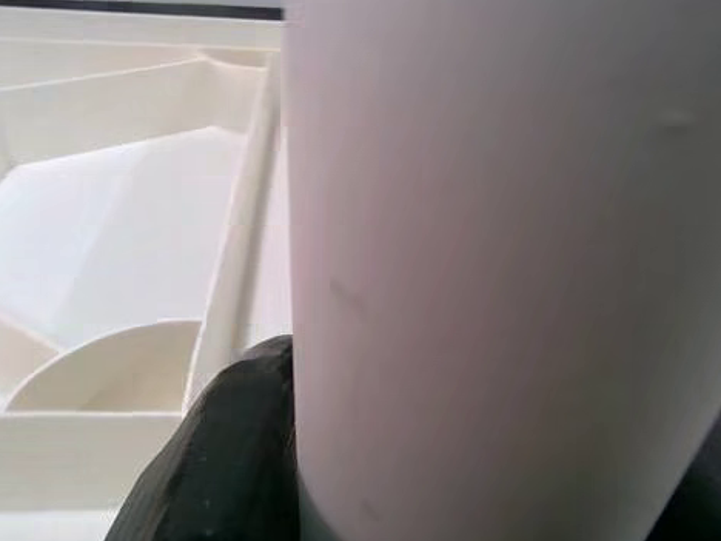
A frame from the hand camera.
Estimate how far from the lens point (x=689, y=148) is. 0.044 m.
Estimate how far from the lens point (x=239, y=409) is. 0.065 m.
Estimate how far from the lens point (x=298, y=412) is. 0.060 m.
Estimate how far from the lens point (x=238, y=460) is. 0.059 m.
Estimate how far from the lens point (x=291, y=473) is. 0.062 m.
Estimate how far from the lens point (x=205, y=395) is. 0.070 m.
